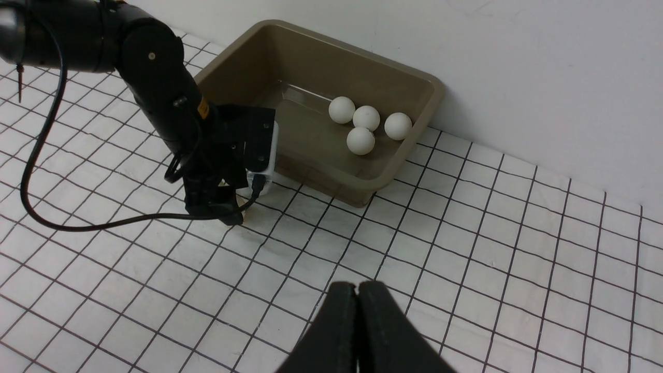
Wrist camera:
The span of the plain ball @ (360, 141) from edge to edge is 40 millimetres.
